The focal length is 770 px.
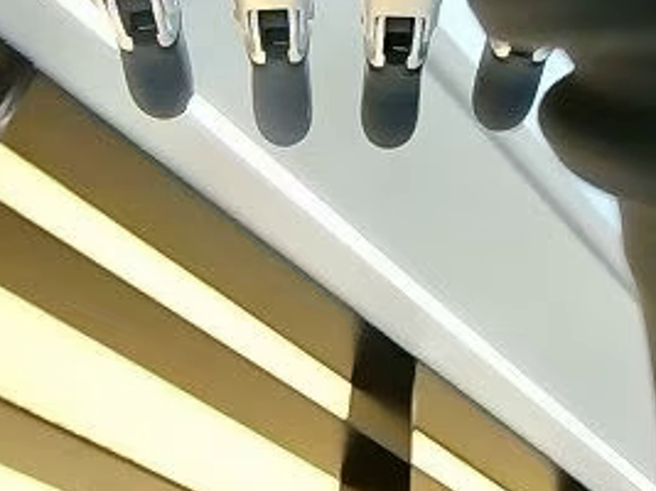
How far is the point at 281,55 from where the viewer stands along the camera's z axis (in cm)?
17.2

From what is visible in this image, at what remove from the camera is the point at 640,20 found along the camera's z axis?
0.224 ft

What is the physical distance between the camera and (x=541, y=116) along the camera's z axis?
8.7 centimetres

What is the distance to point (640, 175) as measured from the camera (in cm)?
7.6

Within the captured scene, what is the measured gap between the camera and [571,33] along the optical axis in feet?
0.242

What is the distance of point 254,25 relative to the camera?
165 millimetres

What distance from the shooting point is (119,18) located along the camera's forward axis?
14.6 centimetres

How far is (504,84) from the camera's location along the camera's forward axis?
185 mm
